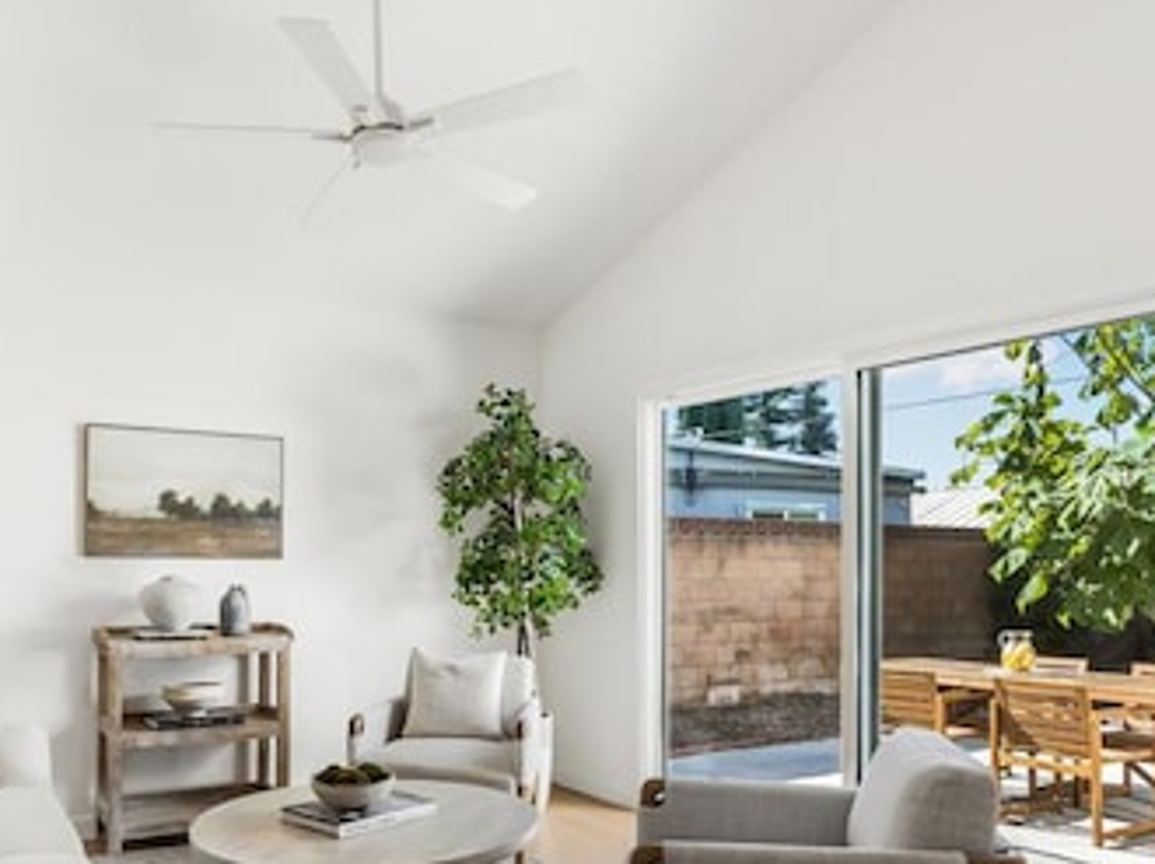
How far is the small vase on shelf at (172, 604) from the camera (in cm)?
453.9
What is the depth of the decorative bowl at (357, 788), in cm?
302.8
